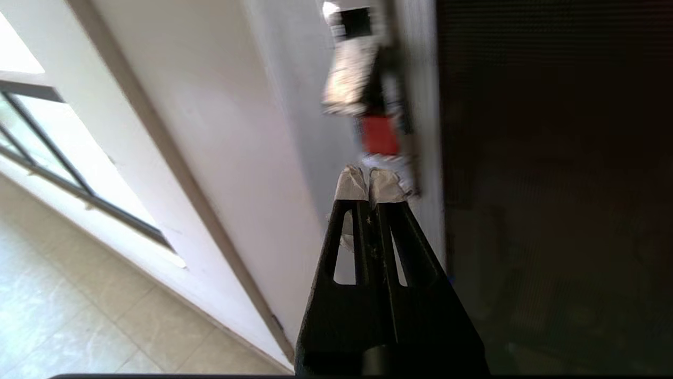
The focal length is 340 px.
Give me the depth of point (217, 78). A rough figure will do.
Answer:
~512 mm.
Give me the depth of point (289, 192). A rough figure will do.
Answer:
~592 mm.
Give me the depth of point (186, 84). A rough figure will do.
Answer:
~572 mm.
